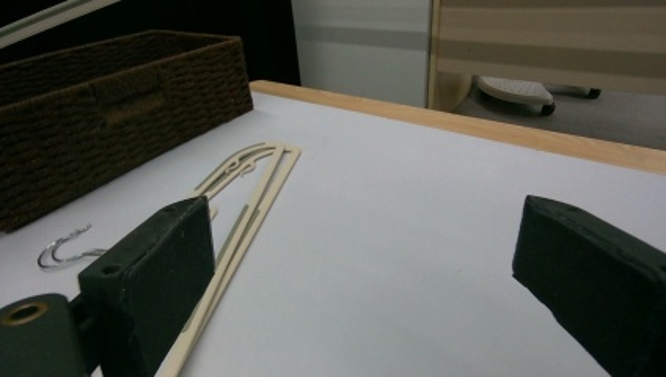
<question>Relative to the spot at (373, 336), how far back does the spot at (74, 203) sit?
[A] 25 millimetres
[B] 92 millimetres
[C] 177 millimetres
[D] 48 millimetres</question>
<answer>C</answer>
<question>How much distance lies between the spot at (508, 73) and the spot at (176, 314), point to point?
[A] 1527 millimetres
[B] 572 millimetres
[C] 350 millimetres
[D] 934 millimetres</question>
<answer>A</answer>
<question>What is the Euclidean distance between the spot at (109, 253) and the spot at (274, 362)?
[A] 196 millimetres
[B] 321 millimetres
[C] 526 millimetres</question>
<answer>A</answer>
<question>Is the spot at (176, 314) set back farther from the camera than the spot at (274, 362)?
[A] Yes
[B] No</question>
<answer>B</answer>
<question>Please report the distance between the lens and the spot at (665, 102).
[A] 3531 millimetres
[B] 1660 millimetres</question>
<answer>B</answer>
